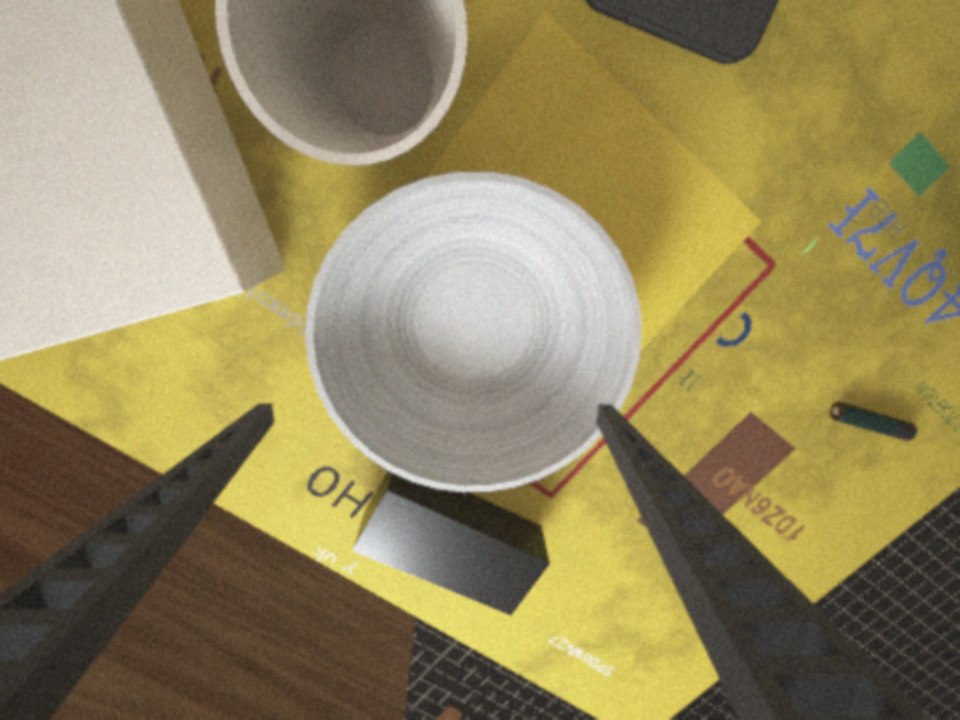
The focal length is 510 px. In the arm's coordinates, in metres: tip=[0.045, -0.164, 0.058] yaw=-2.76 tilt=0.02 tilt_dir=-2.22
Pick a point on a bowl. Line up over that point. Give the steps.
Bowl: at (473, 330)
Spot straight below the gripper: (446, 322)
Gap right in the picture ≈ 0.012 m
Gap up in the picture ≈ -0.004 m
Picture right, in the arm's axes = (cos(yaw), sin(yaw)) = (cos(-2.76), sin(-2.76)) = (-0.928, -0.372)
Picture up, in the arm's axes = (-sin(yaw), cos(yaw)) = (0.372, -0.928)
Move = gap right × picture right + gap up × picture up = 0.012 × (-0.928, -0.372) + (-0.004) × (0.372, -0.928) = (-0.013, -0.001) m
Target = tip + move = (0.045, -0.164) + (-0.013, -0.001) = (0.032, -0.165) m
Length of the move = √((-0.013)² + (-0.001)²) = 0.013 m
Lined up before moving (within 0.02 m)? 0.013 < 0.02, so yes
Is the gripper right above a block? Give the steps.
Block: at (454, 542)
Spot straight below the gripper: (446, 322)
Gap right in the picture ≈ 0.003 m
Gap up in the picture ≈ -0.108 m
Picture right, in the arm's axes = (cos(yaw), sin(yaw)) = (cos(-2.76), sin(-2.76)) = (-0.928, -0.372)
Picture up, in the arm's axes = (-sin(yaw), cos(yaw)) = (0.372, -0.928)
Move = gap right × picture right + gap up × picture up = 0.003 × (-0.928, -0.372) + (-0.108) × (0.372, -0.928) = (-0.043, 0.099) m
Target = tip + move = (0.045, -0.164) + (-0.043, 0.099) = (0.002, -0.065) m
Length of the move = √((-0.043)² + 0.099²) = 0.108 m
Lined up (within 0.02 m)? 0.108 ≥ 0.02, so no
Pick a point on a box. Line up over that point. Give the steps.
Box: at (115, 173)
Spot straight below the gripper: (446, 322)
Gap right in the picture ≈ -0.113 m
Gap up in the picture ≈ 0.066 m
Picture right, in the arm's axes = (cos(yaw), sin(yaw)) = (cos(-2.76), sin(-2.76)) = (-0.928, -0.372)
Picture up, in the arm's axes = (-sin(yaw), cos(yaw)) = (0.372, -0.928)
Move = gap right × picture right + gap up × picture up = -0.113 × (-0.928, -0.372) + 0.066 × (0.372, -0.928) = (0.129, -0.019) m
Target = tip + move = (0.045, -0.164) + (0.129, -0.019) = (0.174, -0.183) m
Length of the move = √(0.129² + (-0.019)²) = 0.130 m
Lined up before moving (within 0.02 m)? 0.130 ≥ 0.02, so no
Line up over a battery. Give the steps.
Battery: at (872, 420)
Spot straight below the gripper: (446, 322)
Gap right in the picture ≈ 0.220 m
Gap up in the picture ≈ -0.051 m
Picture right, in the arm's axes = (cos(yaw), sin(yaw)) = (cos(-2.76), sin(-2.76)) = (-0.928, -0.372)
Picture up, in the arm's axes = (-sin(yaw), cos(yaw)) = (0.372, -0.928)
Move = gap right × picture right + gap up × picture up = 0.220 × (-0.928, -0.372) + (-0.051) × (0.372, -0.928) = (-0.223, -0.035) m
Target = tip + move = (0.045, -0.164) + (-0.223, -0.035) = (-0.178, -0.199) m
Length of the move = √((-0.223)² + (-0.035)²) = 0.226 m
Lined up before moving (within 0.02 m)? 0.226 ≥ 0.02, so no
